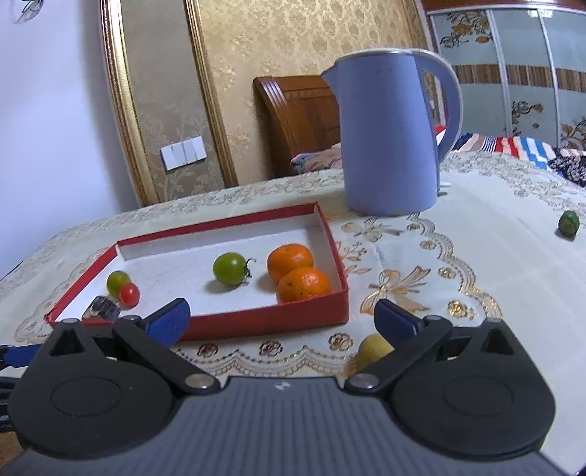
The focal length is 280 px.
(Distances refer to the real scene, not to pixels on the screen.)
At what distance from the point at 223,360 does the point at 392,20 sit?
9.038 ft

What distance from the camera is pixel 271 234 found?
381mm

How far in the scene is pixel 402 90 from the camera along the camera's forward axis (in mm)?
316

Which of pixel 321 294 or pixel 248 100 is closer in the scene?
pixel 321 294

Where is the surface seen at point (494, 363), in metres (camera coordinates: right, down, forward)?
(0.053, 0.033, 0.054)

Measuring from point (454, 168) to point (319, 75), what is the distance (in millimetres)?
1144

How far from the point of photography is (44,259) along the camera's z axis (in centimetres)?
50.2

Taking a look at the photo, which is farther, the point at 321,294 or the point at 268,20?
the point at 268,20

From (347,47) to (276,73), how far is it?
2.281 ft

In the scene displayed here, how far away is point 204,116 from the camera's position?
1020mm

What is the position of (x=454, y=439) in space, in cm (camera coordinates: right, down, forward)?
(3.0, 3.7, 3.5)

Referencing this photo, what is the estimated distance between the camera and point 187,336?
0.216 m

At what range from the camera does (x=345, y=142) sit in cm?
39.6

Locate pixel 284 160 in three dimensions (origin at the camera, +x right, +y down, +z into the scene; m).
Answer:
(-0.037, -0.355, 1.259)

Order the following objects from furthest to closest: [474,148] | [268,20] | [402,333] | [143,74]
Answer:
[474,148] > [268,20] > [143,74] > [402,333]

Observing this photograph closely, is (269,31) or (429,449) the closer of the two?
(429,449)

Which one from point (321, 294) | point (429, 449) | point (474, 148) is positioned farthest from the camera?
point (474, 148)

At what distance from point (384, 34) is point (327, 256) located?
2.349 m

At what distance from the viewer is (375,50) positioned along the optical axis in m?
0.294

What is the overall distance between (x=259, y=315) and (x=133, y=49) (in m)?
1.111

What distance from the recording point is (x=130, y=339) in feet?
0.228

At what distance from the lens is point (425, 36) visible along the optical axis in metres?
2.123

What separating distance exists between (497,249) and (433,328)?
250mm
